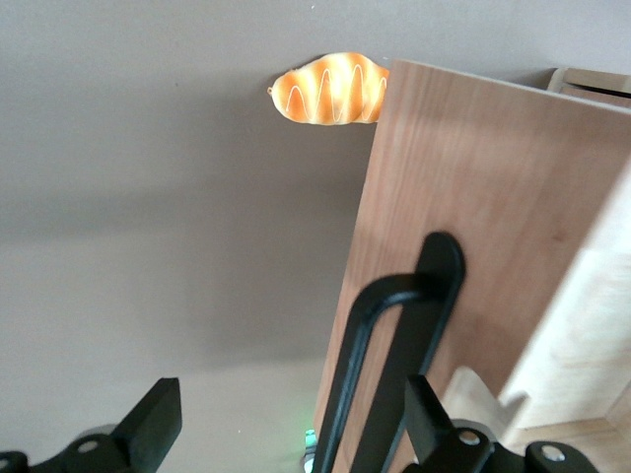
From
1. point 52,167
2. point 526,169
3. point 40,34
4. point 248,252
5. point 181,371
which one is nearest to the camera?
point 526,169

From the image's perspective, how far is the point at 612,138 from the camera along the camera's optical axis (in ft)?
0.332

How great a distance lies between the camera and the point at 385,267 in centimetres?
22.4

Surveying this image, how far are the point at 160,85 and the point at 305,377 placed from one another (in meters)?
0.425

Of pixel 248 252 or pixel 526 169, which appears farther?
pixel 248 252

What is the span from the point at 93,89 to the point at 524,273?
0.351 m

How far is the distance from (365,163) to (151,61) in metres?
0.224

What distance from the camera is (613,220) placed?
0.344 feet

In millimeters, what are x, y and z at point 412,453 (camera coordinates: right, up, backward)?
(49, -110, -198)

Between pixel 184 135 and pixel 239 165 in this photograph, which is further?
pixel 239 165

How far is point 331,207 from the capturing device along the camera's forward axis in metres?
0.432

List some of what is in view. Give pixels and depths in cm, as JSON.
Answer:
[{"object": "handle", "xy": [394, 375], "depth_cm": 19.7}, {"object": "panel", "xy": [474, 226], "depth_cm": 15.1}]

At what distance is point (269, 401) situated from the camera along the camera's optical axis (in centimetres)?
56.9

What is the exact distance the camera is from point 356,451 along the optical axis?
241 mm

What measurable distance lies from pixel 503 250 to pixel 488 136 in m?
0.044

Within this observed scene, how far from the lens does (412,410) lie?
133 mm

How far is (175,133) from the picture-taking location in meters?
0.353

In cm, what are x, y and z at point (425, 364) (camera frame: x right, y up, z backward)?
(5.0, -5.7, -17.7)
